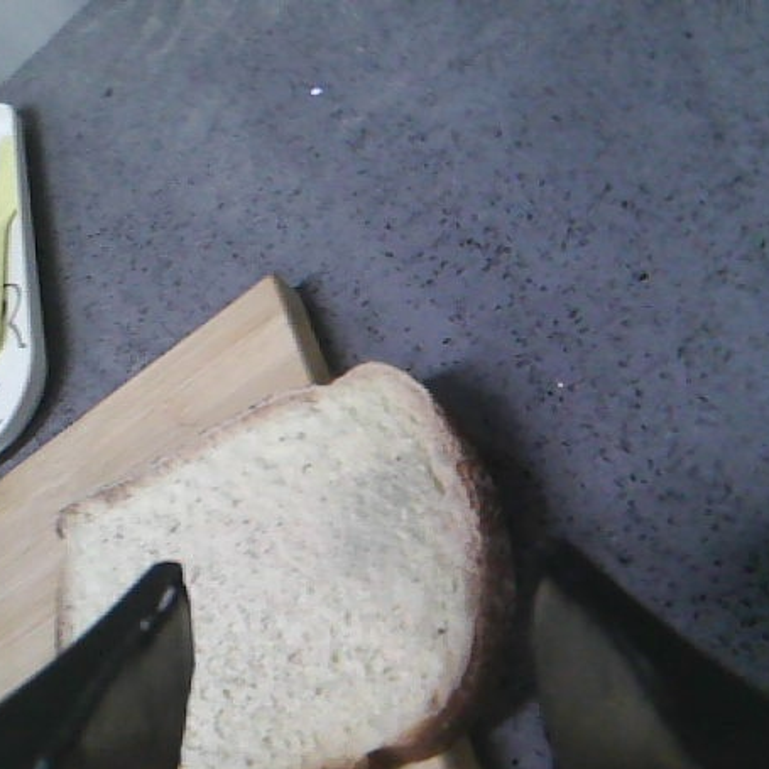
how much do we shift the wrist sideways to center the fingers on the bread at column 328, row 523
0.9 cm to the left
how far ahead of the gripper tips is the bread along its axis
around 8.9 cm
